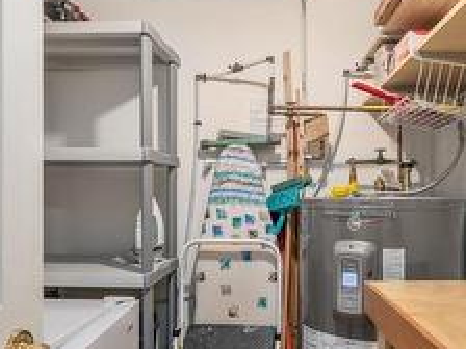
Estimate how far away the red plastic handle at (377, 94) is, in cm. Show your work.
Endpoints: (350, 83), (400, 102)
True size: about 19.6 cm
Apparent size = sqrt((400 - 350)^2 + (102 - 83)^2) = 53 px
Focal length: about 500 px
Depth = focal length * true size / apparent size = 500 * 19.6 / 53 = 184.9 cm
